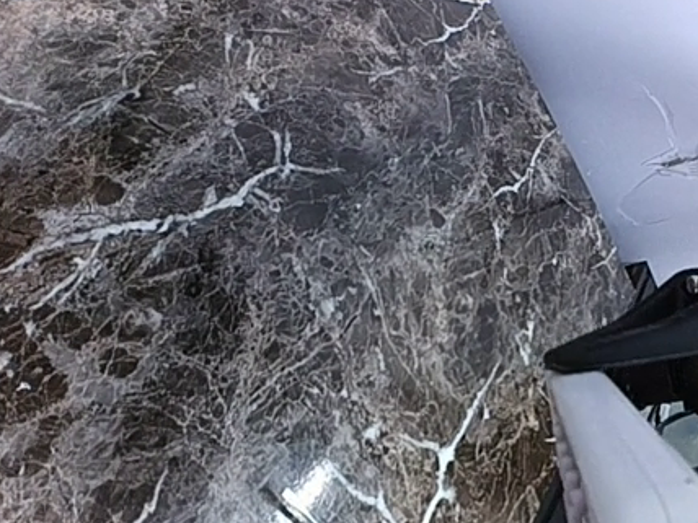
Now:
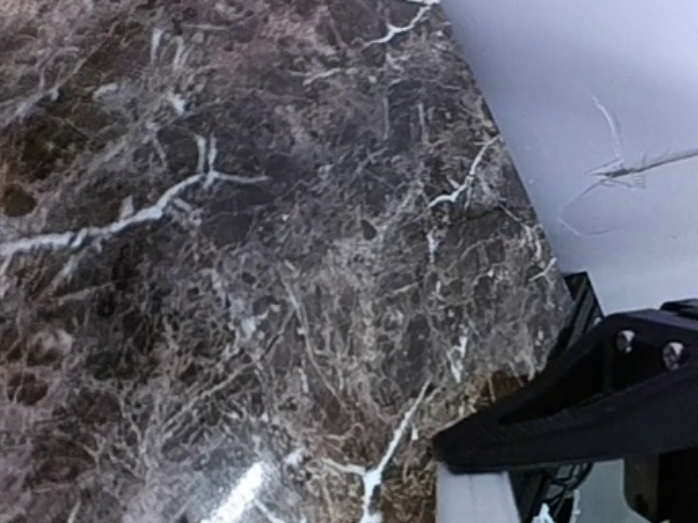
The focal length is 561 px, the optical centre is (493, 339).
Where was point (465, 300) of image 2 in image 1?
[531, 286]
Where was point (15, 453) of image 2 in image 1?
[106, 423]
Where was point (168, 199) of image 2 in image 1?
[248, 189]
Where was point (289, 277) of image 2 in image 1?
[364, 262]
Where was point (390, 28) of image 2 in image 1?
[446, 28]
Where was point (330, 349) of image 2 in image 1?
[405, 330]
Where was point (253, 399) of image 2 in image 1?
[333, 376]
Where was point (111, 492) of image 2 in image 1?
[198, 461]
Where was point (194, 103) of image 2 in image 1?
[268, 101]
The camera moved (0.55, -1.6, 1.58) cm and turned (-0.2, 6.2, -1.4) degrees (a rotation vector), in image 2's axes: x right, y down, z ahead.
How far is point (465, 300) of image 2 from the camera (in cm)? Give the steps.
In image 1: (531, 286)
Lens distortion: small
Corrected for the turn = (531, 286) rotated by (0.2, -6.2, 1.4) degrees = (472, 284)
Shift in y = 284 - 300 = -16 px
Pixels from centre = 284 - 339 = -55 px
Depth = (focal length × move down - pixels from centre × move ahead) / shift = (561 × (-1.6) - (-55) × 1.58) / (-16) = (-897.6 - (-86.9)) / (-16) = -810.7 / (-16) = 50.7 cm
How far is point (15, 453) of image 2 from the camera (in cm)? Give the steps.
In image 1: (106, 423)
Lens distortion: too large to triangulate
Depth by eye ≈ 17.2 cm
